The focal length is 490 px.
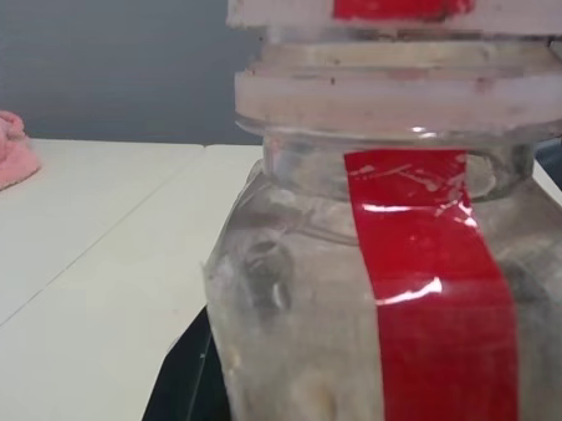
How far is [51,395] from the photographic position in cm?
25.3

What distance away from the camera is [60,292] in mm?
338

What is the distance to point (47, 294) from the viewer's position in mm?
338

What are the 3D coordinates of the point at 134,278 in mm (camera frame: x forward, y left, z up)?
(350, 101, -48)

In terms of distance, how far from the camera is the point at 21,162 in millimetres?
564

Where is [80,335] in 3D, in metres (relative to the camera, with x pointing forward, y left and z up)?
(0.295, 0.117, -0.074)

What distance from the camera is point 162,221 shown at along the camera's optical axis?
17.17 inches

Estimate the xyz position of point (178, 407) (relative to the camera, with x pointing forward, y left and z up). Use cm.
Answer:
(6.2, 1.3, -2.5)

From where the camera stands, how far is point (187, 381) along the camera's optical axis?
0.07 meters

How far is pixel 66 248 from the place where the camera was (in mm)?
397

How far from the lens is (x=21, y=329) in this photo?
303 mm

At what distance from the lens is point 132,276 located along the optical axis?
354mm
